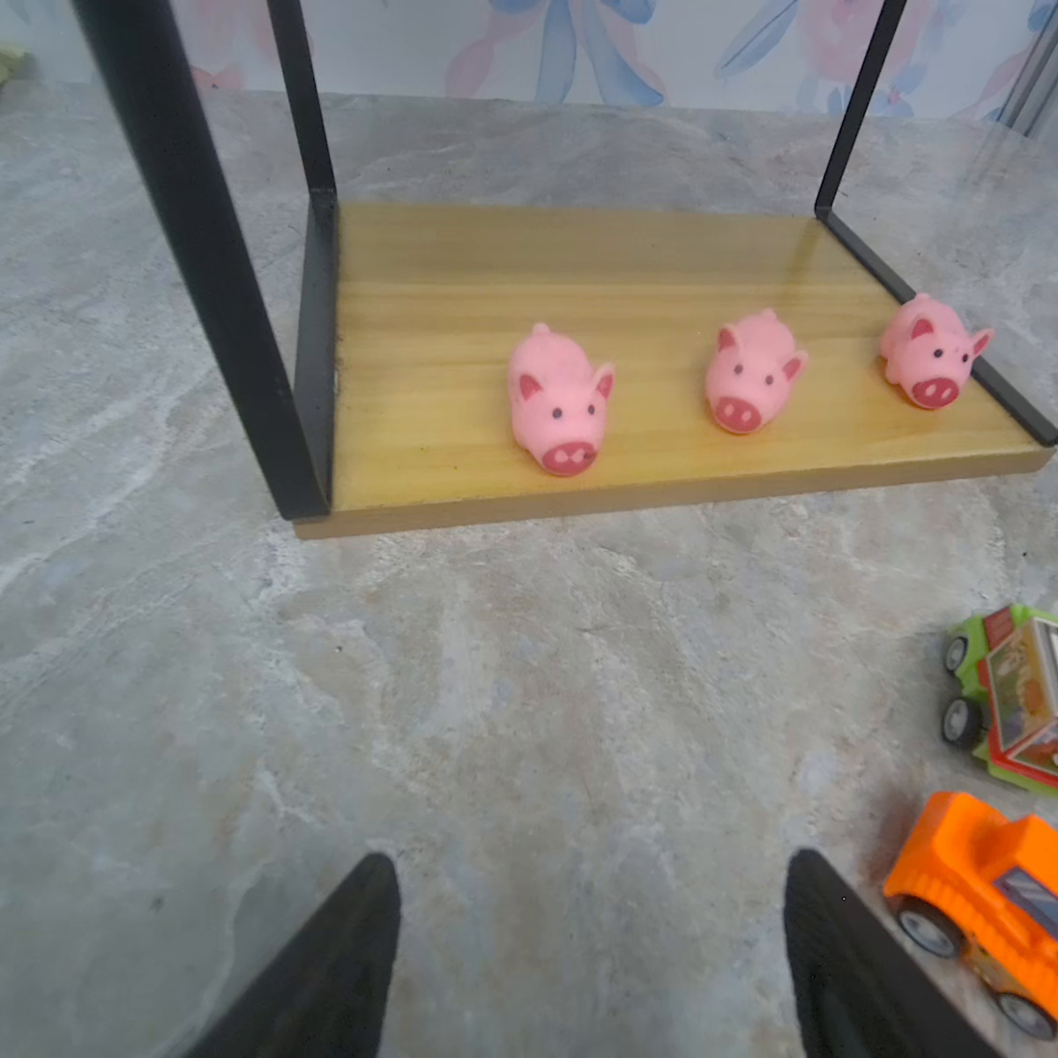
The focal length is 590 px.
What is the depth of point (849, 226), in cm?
38.8
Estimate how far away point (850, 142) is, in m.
0.335
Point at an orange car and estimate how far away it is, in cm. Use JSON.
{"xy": [990, 897], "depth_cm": 12.2}
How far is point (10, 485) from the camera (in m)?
0.181
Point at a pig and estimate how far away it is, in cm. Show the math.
Position in the image: (562, 394)
Endpoints: (544, 468), (568, 338)
Apparent size = sqrt((568 - 544)^2 + (468 - 338)^2) = 132 px
True size: about 4.2 cm
Distance = focal length * true size / apparent size = 590 * 4.2 / 132 = 18.8 cm
